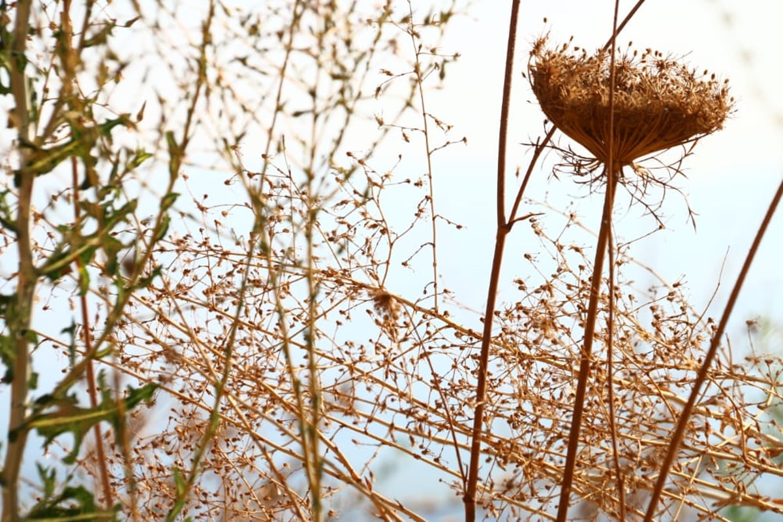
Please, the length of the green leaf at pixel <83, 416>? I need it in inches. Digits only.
1.6

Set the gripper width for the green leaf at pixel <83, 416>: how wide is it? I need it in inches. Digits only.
0.7

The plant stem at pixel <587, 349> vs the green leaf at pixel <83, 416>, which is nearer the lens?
green leaf

